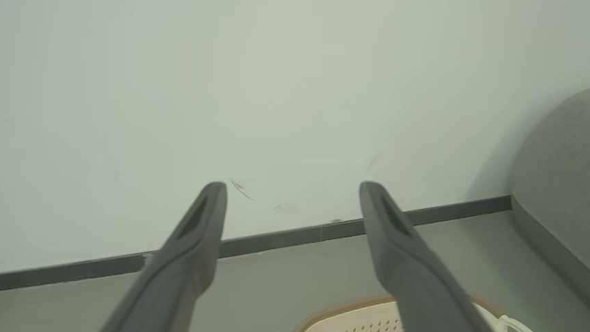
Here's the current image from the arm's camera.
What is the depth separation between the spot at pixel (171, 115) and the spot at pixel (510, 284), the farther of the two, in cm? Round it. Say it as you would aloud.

Eleven centimetres

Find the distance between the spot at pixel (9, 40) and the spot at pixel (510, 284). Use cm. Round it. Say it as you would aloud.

Ninety centimetres

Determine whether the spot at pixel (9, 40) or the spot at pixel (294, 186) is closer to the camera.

The spot at pixel (9, 40)

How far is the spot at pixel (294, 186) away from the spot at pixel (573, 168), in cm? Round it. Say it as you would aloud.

Forty-seven centimetres

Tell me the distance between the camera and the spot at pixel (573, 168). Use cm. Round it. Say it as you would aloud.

Fifty-three centimetres

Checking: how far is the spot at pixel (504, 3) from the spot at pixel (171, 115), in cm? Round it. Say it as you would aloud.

Fifty-five centimetres

